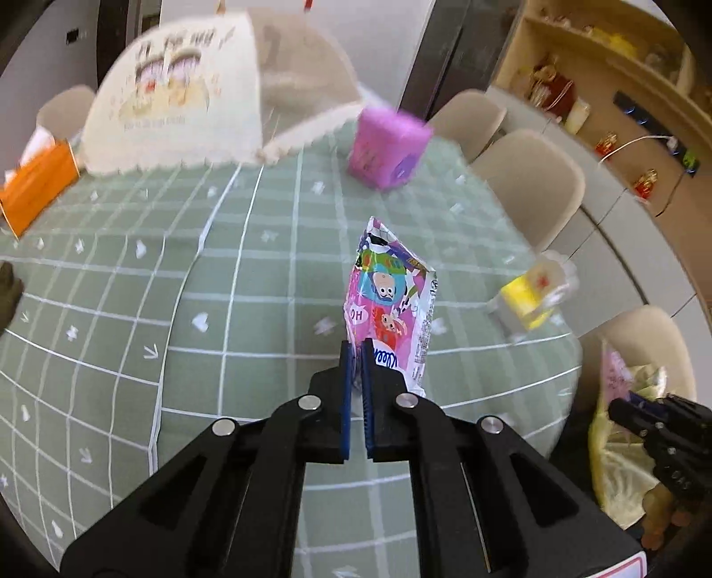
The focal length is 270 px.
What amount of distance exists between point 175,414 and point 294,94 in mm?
532

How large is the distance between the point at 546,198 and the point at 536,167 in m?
0.11

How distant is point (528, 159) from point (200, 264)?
95.4cm

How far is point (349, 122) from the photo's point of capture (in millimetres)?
477

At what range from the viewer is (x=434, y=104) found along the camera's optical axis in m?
1.38

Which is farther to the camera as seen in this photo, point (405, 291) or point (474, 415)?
point (474, 415)

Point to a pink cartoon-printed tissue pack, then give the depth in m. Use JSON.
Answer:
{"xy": [392, 293], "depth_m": 0.150}

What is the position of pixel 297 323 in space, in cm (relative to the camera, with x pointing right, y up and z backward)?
(-4.3, -3.0, -20.5)

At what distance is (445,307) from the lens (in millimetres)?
248

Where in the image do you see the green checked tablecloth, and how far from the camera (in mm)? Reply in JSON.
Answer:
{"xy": [249, 311], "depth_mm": 201}

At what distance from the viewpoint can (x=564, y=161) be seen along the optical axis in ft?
1.99

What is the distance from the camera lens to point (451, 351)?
22.0cm

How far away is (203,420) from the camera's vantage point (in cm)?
14.4

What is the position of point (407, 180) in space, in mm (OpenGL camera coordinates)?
(76, 146, -360)

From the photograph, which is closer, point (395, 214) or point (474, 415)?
point (474, 415)

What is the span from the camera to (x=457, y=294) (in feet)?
0.86

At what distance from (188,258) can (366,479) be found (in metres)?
0.23

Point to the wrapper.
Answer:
[616,373]

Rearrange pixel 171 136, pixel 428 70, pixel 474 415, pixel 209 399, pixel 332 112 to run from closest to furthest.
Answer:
pixel 209 399, pixel 474 415, pixel 171 136, pixel 332 112, pixel 428 70

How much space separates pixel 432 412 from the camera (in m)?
0.07
